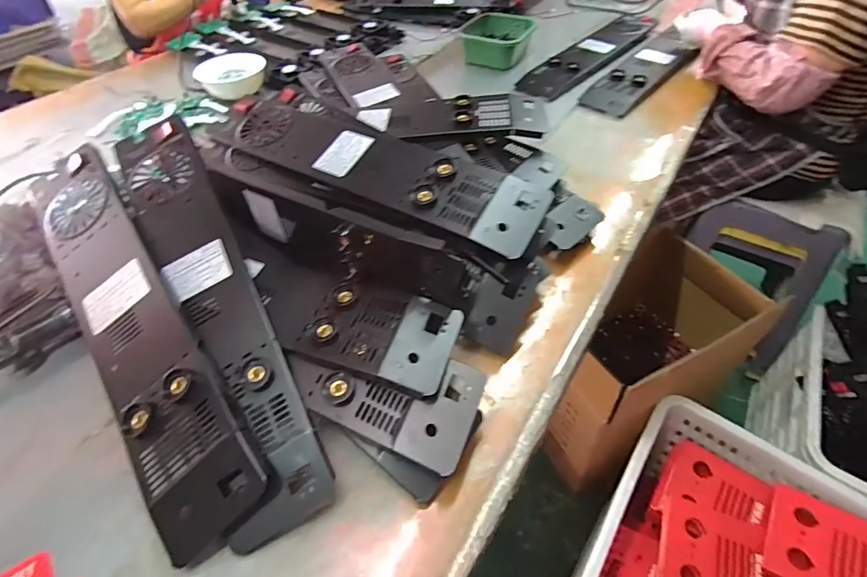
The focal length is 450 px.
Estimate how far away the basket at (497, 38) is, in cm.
107.9
